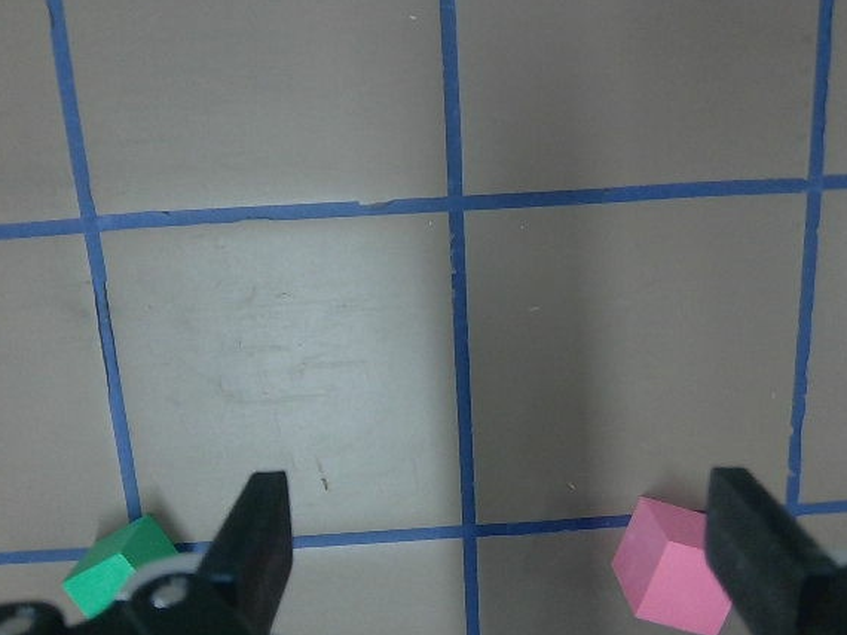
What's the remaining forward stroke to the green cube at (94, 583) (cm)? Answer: 25.6
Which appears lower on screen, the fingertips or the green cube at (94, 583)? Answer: the green cube at (94, 583)
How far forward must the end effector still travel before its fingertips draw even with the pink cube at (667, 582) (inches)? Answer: 10.5
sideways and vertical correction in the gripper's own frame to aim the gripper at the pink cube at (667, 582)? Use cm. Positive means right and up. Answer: +12.8, -19.6
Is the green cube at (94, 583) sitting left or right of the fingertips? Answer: left
